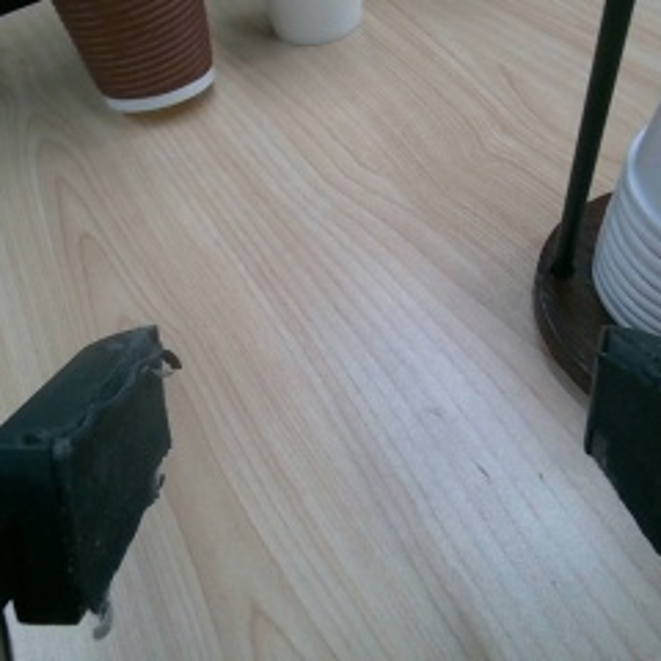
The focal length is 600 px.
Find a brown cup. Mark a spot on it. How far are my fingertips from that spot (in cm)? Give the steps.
Where the fingertips would meet: at (375, 376), depth: about 11.2 cm
Brown cup: at (141, 37), depth: about 27.8 cm
Ahead = object depth - fingertip depth = 27.8 - 11.2 = 16.6 cm
Right of the fingertips: about -9.6 cm
Down from the fingertips: about -14.6 cm
Distance = sqrt(ahead^2 + right^2 + down^2) = sqrt(16.6^2 + (-9.6)^2 + (-14.6)^2) = 24.1 cm
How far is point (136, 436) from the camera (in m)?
0.085
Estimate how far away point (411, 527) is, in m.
0.179
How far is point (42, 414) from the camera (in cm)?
7.1
